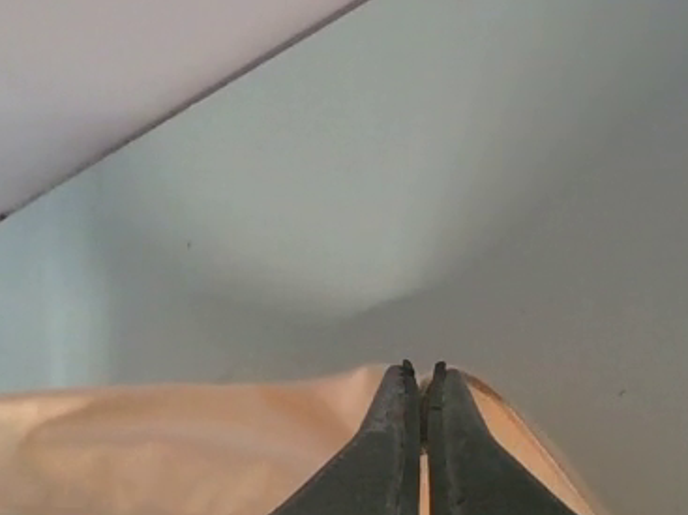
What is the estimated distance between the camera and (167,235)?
0.543 metres

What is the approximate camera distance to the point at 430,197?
0.384m

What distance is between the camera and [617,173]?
31.5 cm

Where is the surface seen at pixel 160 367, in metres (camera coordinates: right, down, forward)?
(-0.118, 0.073, 0.541)

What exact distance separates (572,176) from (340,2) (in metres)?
0.175

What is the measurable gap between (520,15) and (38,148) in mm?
385

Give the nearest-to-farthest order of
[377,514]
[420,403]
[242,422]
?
[377,514]
[420,403]
[242,422]

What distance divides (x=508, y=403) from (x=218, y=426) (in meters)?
0.142

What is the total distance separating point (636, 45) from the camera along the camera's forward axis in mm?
313

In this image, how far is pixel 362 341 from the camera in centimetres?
40.9

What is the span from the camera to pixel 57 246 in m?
0.654

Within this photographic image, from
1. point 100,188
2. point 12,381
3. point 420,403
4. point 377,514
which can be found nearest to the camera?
point 377,514

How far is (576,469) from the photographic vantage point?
1.043ft

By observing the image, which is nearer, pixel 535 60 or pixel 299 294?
pixel 535 60

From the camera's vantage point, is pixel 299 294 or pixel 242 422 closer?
pixel 242 422

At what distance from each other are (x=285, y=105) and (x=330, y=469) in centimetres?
38.7

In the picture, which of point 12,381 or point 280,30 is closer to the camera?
point 280,30

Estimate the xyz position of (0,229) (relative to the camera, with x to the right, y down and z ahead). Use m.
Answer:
(-0.292, -0.023, 0.732)

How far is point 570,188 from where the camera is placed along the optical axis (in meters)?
0.329

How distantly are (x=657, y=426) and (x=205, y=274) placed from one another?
30.1 cm

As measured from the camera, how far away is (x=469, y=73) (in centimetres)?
37.2

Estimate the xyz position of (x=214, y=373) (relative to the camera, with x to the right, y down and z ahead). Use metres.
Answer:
(-0.076, 0.070, 0.497)

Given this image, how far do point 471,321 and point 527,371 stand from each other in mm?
37
